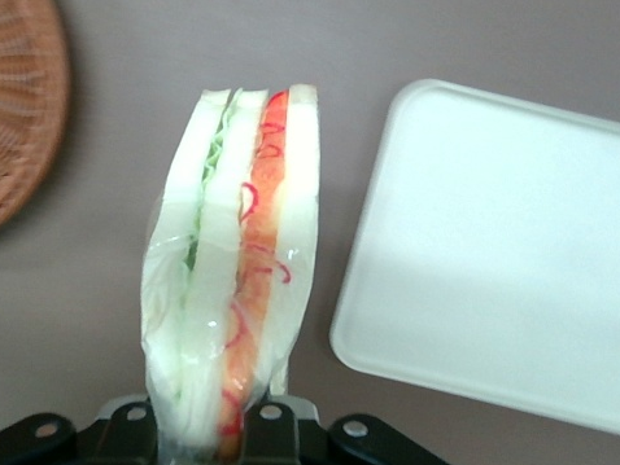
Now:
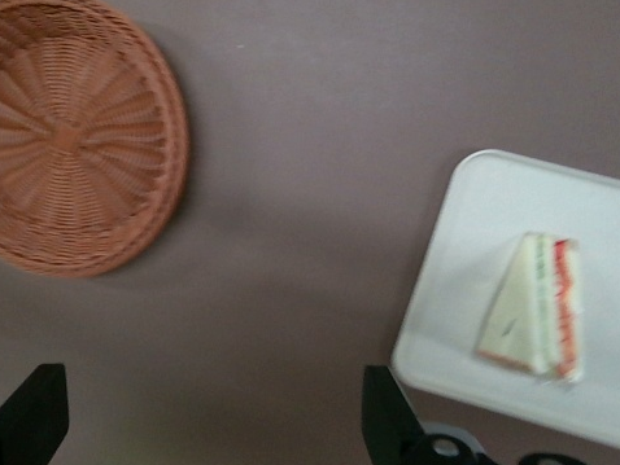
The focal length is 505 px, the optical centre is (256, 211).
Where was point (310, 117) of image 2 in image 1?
[222, 48]
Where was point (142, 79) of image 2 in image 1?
[9, 1]
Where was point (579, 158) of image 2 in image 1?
[531, 92]
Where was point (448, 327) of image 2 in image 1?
[391, 296]
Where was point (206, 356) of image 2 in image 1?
[107, 348]
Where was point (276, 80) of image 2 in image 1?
[179, 3]
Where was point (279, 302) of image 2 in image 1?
hidden
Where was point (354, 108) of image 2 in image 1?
[274, 36]
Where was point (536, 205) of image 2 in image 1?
[486, 148]
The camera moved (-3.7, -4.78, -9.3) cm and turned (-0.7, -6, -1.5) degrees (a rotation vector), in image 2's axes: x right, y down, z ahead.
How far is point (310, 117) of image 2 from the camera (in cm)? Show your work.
In image 1: (222, 48)
Lens distortion: small
Corrected for the turn = (222, 48) rotated by (0.7, 6, 1.5) degrees = (279, 41)
Disparity in y = 41 - 117 = -76 px
Pixels from centre = 41 - 211 = -170 px
Depth = (focal length · move down - pixels from centre · move ahead) / disparity = (505 · (-4.78) - (-170) · (-9.3)) / (-76) = (-2413.9 - 1581) / (-76) = -3994.9 / (-76) = 52.6 cm
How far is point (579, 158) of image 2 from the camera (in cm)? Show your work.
In image 1: (531, 92)
Lens distortion: small
Corrected for the turn = (531, 92) rotated by (0.7, 6, 1.5) degrees = (608, 86)
Disparity in y = 86 - 158 = -72 px
Pixels from centre = 86 - 211 = -125 px
Depth = (focal length · move down - pixels from centre · move ahead) / disparity = (505 · (-4.78) - (-125) · (-9.3)) / (-72) = (-2413.9 - 1162.5) / (-72) = -3576.4 / (-72) = 49.7 cm
